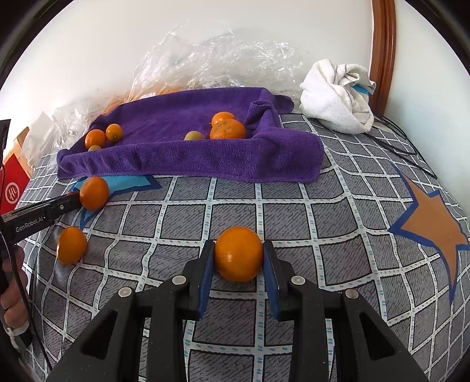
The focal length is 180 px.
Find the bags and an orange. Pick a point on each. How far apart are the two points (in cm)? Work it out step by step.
Bags: pixel (211, 59), depth: about 33.3 cm
Orange: pixel (238, 253), depth: about 10.2 cm
Difference in the image plane: about 37.3 cm
Depth difference = 33.3 - 10.2 = 23.1 cm
Straight-line distance = sqrt(difference in the image plane^2 + depth difference^2) = sqrt(37.3^2 + 23.1^2) = 43.9 cm
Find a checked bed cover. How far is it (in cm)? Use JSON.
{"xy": [323, 223], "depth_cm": 13.6}
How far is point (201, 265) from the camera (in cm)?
8.8
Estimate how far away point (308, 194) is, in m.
0.16
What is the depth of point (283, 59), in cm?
30.5
